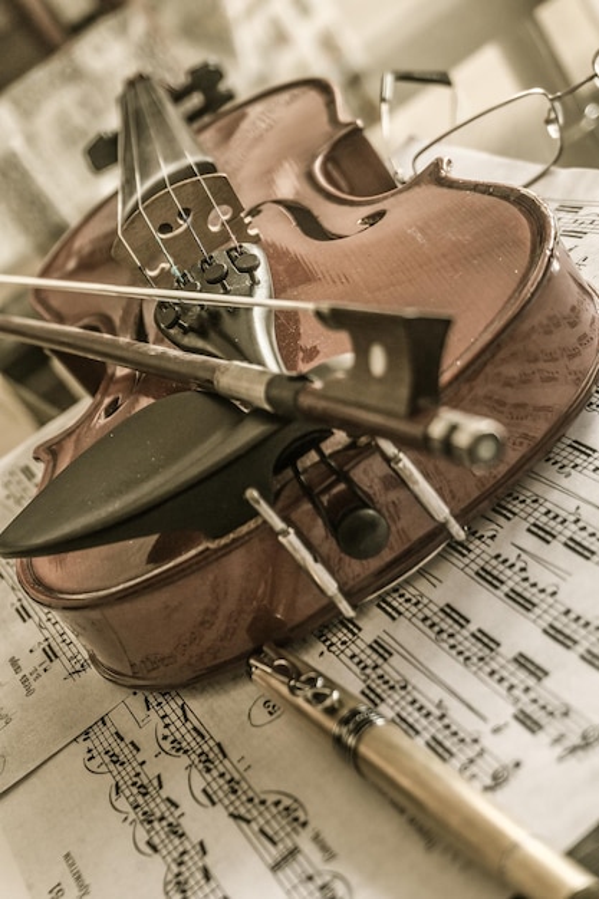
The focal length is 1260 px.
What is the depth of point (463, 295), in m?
0.266
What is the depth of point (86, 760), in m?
0.292
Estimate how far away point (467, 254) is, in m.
0.273
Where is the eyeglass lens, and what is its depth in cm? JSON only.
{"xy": [500, 140], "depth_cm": 41.0}
